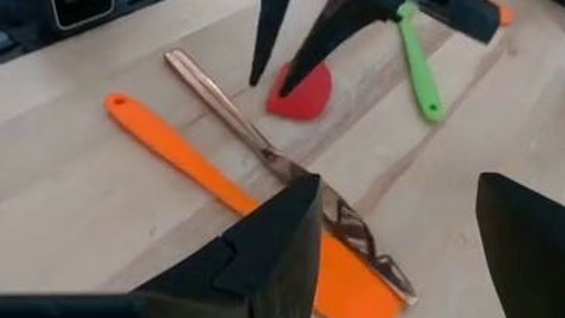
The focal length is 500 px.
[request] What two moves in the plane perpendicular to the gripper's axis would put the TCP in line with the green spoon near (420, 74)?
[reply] It's 4.6 cm to the right and 6.0 cm down.
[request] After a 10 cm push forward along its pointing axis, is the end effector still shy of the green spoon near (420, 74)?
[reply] yes
